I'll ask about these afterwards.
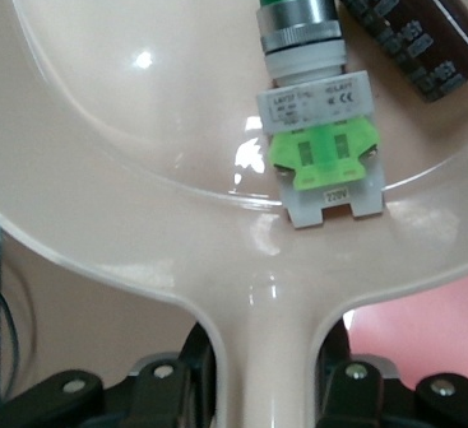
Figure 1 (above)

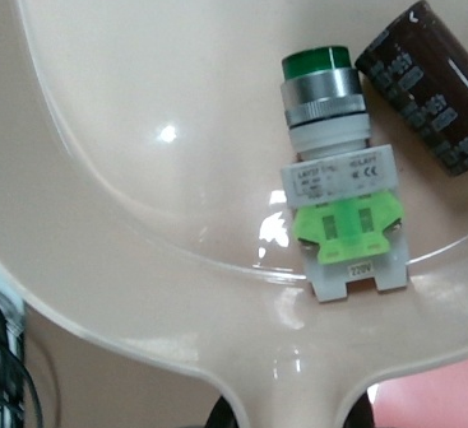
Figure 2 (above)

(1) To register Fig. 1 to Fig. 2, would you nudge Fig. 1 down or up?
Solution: Down
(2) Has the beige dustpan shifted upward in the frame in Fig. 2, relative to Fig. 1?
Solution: No
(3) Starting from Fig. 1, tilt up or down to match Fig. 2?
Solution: Up
